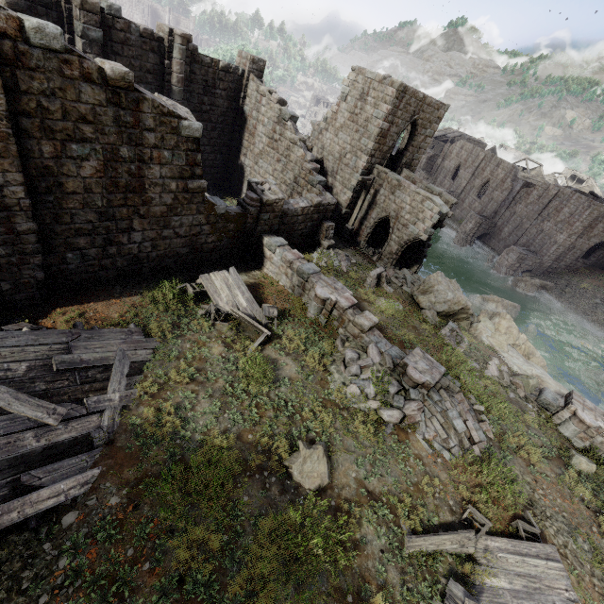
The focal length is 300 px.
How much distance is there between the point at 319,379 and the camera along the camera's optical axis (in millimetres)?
10203

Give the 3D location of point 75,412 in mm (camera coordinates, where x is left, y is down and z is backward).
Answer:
(5087, 2496, -6797)

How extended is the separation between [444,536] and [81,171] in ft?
43.2

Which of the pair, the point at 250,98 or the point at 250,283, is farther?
the point at 250,98

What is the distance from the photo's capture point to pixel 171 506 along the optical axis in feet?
20.7

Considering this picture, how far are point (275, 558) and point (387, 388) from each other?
19.6 feet

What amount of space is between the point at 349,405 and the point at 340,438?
4.22 ft

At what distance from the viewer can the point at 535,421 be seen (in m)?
11.6

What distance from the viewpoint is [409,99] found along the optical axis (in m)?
18.5

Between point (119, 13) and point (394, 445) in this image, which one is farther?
point (119, 13)

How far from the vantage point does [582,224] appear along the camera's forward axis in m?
32.0

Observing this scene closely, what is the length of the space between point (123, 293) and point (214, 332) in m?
3.69

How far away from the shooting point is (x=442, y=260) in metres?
36.2

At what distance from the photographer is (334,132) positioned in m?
21.6

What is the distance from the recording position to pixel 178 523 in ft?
19.1

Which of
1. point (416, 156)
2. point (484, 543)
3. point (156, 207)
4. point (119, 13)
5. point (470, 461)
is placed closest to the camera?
point (484, 543)

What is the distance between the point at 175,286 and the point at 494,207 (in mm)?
46491

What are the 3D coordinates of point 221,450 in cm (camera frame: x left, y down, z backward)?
(200, 369, -750)

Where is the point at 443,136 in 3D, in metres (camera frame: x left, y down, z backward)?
(-33.90, -39.80, -72.56)

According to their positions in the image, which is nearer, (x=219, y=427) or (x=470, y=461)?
(x=219, y=427)

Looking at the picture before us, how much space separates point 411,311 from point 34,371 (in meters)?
15.1

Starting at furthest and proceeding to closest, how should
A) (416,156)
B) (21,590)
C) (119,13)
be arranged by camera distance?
(416,156) > (119,13) > (21,590)

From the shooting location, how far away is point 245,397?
8.86 metres
